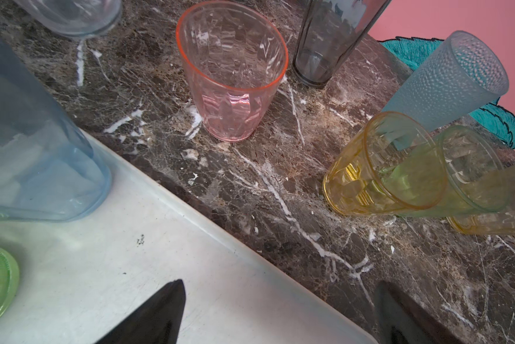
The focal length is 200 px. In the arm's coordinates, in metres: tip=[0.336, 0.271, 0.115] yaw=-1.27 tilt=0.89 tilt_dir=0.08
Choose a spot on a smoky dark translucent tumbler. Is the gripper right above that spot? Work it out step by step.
Smoky dark translucent tumbler: at (338, 21)
Where the gripper would land: (247, 281)
Error right in the image ≈ 0.071 m
Error up in the image ≈ 0.236 m
Image right, in the arm's axes = (cos(yaw), sin(yaw)) = (cos(-1.27), sin(-1.27)) = (0.296, -0.955)
Image up, in the arm's axes = (-sin(yaw), cos(yaw)) = (0.955, 0.296)
Move = error right * image right + error up * image up = 0.071 * (0.296, -0.955) + 0.236 * (0.955, 0.296) = (0.246, 0.002) m
Target = tip + move = (0.336, 0.271) + (0.246, 0.002) = (0.582, 0.273) m
Length of the move = sqrt(0.246^2 + 0.002^2) = 0.246 m
Lined up (within 0.02 m)? 0.246 >= 0.02, so no
